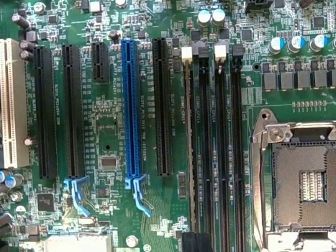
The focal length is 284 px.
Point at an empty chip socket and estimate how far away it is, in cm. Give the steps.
Position in the image: (315, 177)
Endpoints: (312, 230), (314, 142)
Size in the image = sqrt((314 - 312)^2 + (230 - 142)^2) = 88 px
True size ≈ 5.8 cm
Distance = focal length * true size / size in the image = 284 * 5.8 / 88 = 18.7 cm
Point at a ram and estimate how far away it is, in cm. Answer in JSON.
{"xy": [193, 153], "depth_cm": 18.9}
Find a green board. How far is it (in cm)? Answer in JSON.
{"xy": [108, 123], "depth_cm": 19.6}
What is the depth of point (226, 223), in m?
0.19
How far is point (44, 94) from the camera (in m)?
0.19
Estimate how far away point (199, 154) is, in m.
0.19
